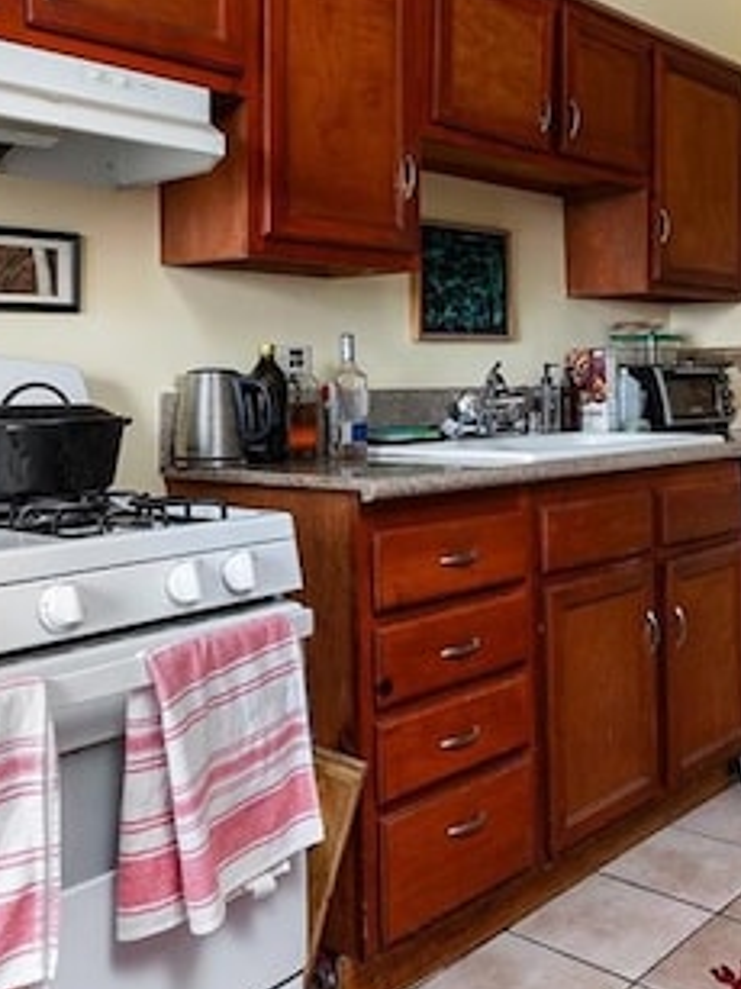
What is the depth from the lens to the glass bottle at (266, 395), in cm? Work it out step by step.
Opposite edges: (266, 345), (265, 461)
True size parallel to the image plane: about 24.6 cm
Size in the image = sqrt((266 - 265)^2 + (461 - 345)^2) = 116 px
Focal length: about 1070 px
Depth = focal length * true size / size in the image = 1070 * 24.6 / 116 = 226.9 cm
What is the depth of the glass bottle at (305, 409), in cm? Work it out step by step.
Opposite edges: (300, 346), (306, 458)
True size parallel to the image plane: about 25.4 cm
Size in the image = sqrt((306 - 300)^2 + (458 - 346)^2) = 112 px
Depth = focal length * true size / size in the image = 1070 * 25.4 / 112 = 242.7 cm
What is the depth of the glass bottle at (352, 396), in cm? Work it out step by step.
Opposite edges: (349, 332), (349, 459)
True size parallel to the image plane: about 30.7 cm
Size in the image = 459 - 332 = 127 px
Depth = focal length * true size / size in the image = 1070 * 30.7 / 127 = 258.7 cm
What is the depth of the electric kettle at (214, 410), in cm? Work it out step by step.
Opposite edges: (171, 412), (271, 412)
True size parallel to the image plane: about 20.4 cm
Size in the image = 271 - 171 = 100 px
Depth = focal length * true size / size in the image = 1070 * 20.4 / 100 = 218.3 cm
